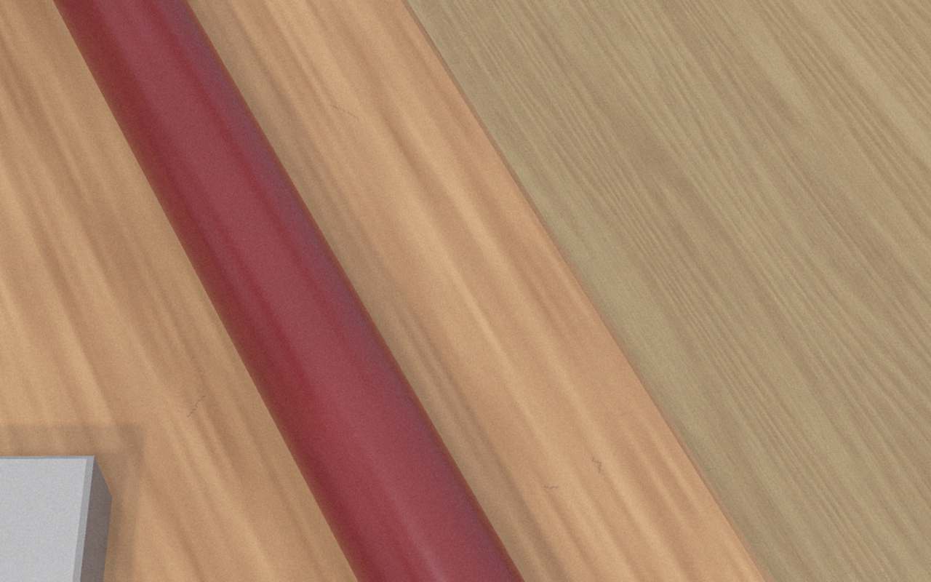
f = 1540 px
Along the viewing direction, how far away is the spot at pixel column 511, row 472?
28.6 centimeters.
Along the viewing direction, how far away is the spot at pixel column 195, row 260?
28.9 centimeters.
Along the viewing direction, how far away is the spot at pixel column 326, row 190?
31.8 centimeters.
